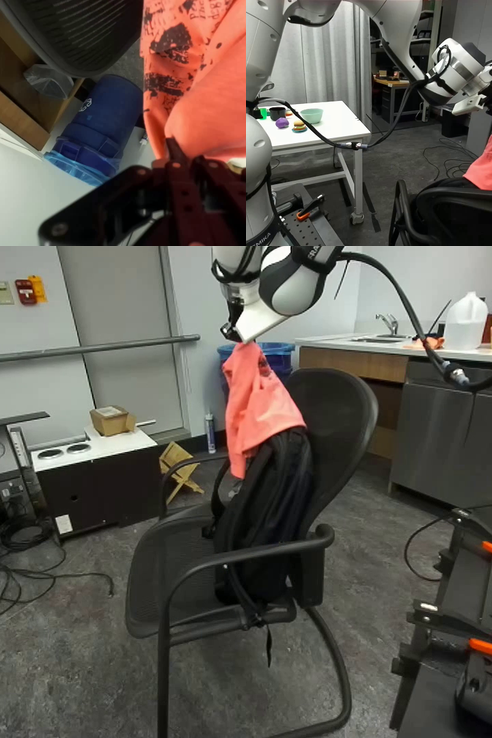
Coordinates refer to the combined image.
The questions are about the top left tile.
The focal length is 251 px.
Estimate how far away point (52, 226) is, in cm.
8.6
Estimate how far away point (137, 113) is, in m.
2.42
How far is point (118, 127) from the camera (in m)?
2.15
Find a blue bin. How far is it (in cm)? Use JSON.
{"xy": [107, 119], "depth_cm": 211.3}
